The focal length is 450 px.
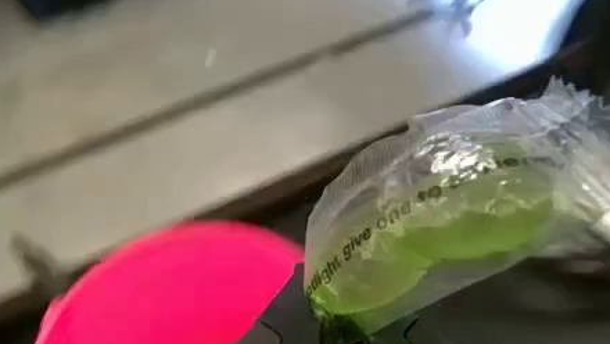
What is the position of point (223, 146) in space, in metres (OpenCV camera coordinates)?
(-0.300, -0.092, 1.636)

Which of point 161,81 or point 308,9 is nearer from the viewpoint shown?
point 161,81

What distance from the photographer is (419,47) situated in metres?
2.026

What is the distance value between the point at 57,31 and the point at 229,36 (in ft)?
3.073

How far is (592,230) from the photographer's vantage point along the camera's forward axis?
1.080 ft

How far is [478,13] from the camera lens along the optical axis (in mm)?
2204

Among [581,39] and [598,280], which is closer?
[598,280]

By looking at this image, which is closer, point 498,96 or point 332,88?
point 498,96

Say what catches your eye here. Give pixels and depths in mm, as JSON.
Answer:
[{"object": "green candy", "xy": [469, 224], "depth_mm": 67}]

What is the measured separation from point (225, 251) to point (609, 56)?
0.503 metres

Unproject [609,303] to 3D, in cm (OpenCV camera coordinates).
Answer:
(21.5, 9.4, 33.0)

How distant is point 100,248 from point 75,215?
192 mm

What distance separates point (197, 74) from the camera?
77.38 inches

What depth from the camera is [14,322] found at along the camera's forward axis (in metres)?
0.313

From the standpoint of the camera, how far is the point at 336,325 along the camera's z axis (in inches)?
3.00

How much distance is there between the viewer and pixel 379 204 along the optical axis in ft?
0.237

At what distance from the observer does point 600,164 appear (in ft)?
1.194

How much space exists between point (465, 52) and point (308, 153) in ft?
2.869
